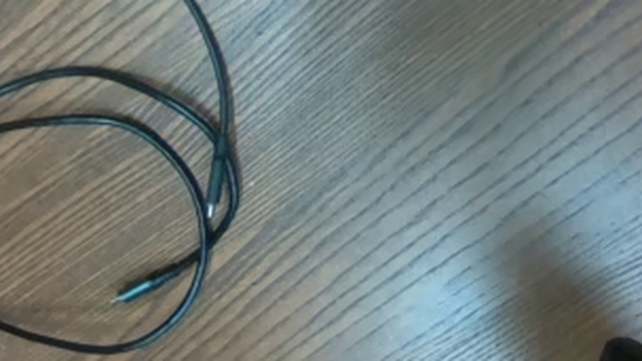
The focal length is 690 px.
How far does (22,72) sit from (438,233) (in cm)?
23.4

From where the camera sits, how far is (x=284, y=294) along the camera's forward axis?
1.267ft

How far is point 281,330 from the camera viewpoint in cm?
39.5

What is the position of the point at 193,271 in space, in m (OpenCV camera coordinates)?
(-0.072, 0.050, 0.386)

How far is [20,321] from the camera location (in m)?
0.407

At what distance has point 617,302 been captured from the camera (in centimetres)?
37.4

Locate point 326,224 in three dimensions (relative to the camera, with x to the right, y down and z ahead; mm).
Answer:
(2, 23, 368)

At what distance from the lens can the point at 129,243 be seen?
381mm

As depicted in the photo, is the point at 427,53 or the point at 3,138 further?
the point at 3,138

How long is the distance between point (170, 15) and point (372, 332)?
204 millimetres

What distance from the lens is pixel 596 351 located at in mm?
386

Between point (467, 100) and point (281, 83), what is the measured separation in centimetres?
9.1

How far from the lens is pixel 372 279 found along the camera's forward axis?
0.379 meters

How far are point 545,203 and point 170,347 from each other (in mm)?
224

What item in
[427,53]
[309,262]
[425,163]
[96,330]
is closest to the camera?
[427,53]

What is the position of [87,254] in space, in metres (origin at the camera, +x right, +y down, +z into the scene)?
(-0.133, 0.042, 0.386)

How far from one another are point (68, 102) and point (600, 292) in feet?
0.967

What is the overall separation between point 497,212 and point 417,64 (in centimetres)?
8.8

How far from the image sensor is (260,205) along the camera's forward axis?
366mm

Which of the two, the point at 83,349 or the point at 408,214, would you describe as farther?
the point at 83,349

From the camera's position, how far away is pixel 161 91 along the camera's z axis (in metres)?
0.345

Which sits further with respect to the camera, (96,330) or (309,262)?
(96,330)

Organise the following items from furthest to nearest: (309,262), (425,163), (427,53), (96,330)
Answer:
(96,330) > (309,262) > (425,163) > (427,53)
